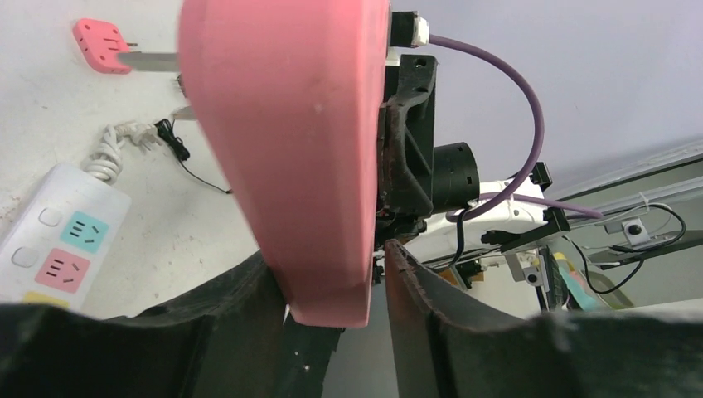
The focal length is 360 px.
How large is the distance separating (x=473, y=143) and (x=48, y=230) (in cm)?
77.7

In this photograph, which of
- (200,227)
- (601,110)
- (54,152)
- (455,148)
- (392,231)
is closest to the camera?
(455,148)

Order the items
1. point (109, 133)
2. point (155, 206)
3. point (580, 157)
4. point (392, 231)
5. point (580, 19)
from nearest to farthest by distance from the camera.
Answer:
point (392, 231) → point (109, 133) → point (155, 206) → point (580, 19) → point (580, 157)

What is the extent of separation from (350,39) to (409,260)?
0.076 meters

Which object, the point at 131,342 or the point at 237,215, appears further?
the point at 237,215

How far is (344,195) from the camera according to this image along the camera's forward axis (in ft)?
0.242

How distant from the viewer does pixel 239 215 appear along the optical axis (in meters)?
0.581

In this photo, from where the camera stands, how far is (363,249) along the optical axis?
0.095 metres

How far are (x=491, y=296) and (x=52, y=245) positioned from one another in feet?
9.621

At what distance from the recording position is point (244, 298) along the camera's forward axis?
0.085 m

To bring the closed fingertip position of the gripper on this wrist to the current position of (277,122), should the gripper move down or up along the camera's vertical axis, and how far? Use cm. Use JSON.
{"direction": "up", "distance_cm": 3.0}

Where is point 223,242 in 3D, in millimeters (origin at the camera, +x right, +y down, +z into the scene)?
(-189, 58, 536)

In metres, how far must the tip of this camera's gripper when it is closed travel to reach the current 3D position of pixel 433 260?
0.459

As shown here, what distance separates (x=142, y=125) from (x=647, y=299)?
3.074m

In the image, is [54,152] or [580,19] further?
[580,19]

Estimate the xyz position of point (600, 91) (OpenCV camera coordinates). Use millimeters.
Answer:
(524, -233, 739)

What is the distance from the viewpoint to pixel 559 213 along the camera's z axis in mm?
423

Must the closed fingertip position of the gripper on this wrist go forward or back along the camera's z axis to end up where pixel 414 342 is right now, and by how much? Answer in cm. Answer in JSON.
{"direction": "back", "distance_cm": 6.8}

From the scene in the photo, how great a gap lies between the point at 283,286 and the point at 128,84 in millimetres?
491

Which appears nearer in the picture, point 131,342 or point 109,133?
point 131,342

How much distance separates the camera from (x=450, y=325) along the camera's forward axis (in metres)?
0.061

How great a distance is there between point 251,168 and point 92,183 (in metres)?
0.397

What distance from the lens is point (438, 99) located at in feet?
2.541

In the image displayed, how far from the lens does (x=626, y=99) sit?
29.32 inches

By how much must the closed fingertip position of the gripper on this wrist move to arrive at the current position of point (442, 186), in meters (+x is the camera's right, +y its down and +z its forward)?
(0.079, -0.031, 0.136)

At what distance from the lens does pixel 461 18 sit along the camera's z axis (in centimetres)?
67.8

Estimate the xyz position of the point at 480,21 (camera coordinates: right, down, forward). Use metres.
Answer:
(0.248, -0.346, 0.675)
